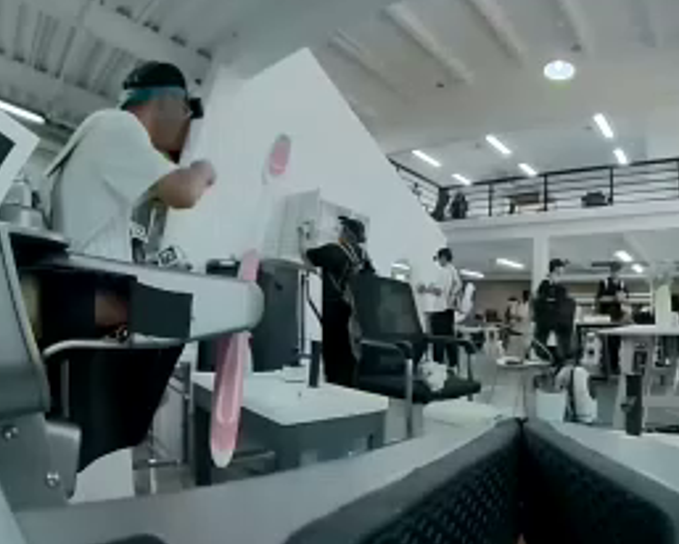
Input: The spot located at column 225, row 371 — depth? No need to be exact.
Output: Roughly 0.2 m.
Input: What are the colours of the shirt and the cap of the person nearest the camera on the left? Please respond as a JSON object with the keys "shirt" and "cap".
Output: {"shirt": "white", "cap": "black"}
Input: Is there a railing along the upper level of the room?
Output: Yes, a dark railing runs along the upper level.
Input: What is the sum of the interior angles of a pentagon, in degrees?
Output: 540 degrees
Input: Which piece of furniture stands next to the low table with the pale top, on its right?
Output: A black office chair stands next to the low table.
